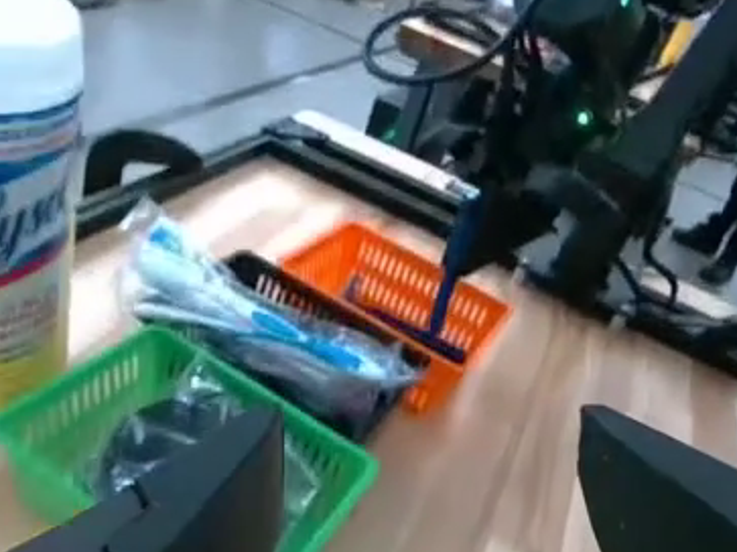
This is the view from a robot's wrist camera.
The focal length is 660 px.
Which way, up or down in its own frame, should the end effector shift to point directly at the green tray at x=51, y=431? Down.
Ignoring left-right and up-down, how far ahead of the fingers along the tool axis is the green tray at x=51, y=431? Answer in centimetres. 19.0 cm.
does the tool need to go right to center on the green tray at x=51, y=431 Nope.
